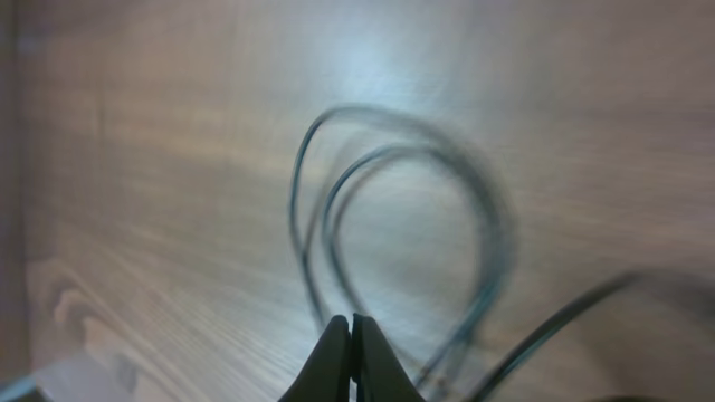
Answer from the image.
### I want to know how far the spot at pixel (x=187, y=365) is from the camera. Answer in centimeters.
31.4 centimeters

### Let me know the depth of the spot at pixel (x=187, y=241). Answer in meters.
0.298 meters

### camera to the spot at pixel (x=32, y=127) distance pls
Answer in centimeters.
47.9 centimeters

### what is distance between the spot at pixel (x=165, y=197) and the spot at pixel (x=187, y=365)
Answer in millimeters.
148 millimeters

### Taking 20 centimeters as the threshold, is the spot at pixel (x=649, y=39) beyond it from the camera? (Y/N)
N

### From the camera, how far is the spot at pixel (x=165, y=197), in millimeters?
309 millimeters

